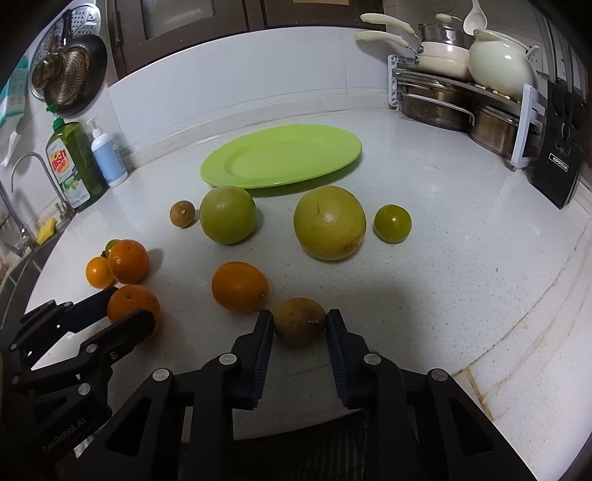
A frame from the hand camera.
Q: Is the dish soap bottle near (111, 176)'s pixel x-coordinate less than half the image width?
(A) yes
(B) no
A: (A)
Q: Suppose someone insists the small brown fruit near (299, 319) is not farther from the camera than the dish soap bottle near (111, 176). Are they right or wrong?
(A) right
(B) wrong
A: (A)
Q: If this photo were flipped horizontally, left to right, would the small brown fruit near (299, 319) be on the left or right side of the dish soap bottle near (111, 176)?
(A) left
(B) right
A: (A)
